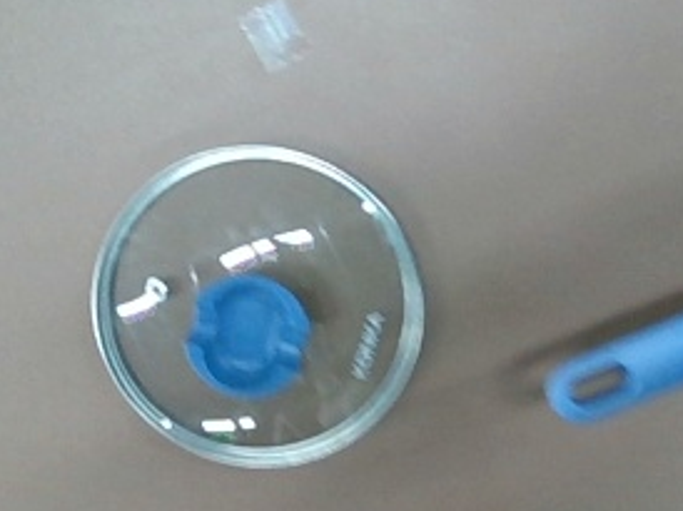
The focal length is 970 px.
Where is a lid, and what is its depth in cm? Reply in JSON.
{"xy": [260, 305], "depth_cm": 46.3}
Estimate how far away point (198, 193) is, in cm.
49.9
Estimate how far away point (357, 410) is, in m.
0.529
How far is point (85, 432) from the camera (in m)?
0.531
